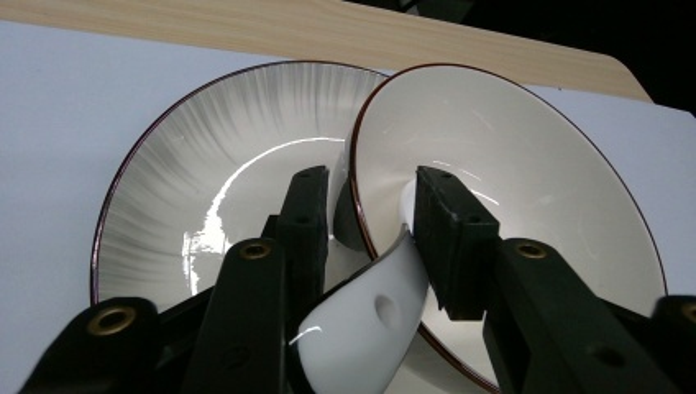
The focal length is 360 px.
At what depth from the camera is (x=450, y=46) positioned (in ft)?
1.031

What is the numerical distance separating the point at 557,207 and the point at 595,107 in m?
0.210

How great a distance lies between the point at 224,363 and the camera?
4.7cm

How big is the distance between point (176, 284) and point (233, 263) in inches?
2.97

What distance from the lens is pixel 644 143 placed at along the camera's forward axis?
0.973 ft

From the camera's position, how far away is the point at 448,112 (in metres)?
0.140

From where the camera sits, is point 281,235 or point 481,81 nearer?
point 281,235

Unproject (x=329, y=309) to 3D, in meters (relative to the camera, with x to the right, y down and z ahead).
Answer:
(-0.003, 0.020, 0.063)

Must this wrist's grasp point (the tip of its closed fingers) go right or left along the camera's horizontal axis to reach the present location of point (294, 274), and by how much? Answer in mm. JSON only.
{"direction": "left", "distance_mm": 20}

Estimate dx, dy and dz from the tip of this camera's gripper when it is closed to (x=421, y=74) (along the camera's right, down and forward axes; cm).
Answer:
(1.6, -5.0, 1.0)

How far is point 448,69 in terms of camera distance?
12.8 cm

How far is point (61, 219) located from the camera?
0.135 m

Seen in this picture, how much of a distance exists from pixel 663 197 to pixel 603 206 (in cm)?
19.8

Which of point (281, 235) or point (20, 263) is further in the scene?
point (20, 263)

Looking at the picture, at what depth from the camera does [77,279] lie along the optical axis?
127mm

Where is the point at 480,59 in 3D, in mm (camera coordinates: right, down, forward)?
(119, -124, 319)

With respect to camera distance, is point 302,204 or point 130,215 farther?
point 130,215

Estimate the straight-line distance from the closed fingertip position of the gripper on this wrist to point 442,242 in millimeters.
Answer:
36

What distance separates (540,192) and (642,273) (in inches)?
1.70

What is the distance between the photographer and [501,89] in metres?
0.136

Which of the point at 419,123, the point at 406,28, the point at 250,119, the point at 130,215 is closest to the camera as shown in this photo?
the point at 130,215

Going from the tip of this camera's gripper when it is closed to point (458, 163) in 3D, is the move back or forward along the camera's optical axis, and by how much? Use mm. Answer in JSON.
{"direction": "forward", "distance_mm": 41}

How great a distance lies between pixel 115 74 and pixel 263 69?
0.253ft

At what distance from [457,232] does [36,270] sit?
0.467 feet

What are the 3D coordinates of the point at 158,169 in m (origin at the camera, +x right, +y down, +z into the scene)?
(-0.070, -0.010, 0.131)

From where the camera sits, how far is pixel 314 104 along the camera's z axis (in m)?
0.178

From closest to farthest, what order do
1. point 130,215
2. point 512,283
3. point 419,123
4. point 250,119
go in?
point 512,283
point 130,215
point 419,123
point 250,119
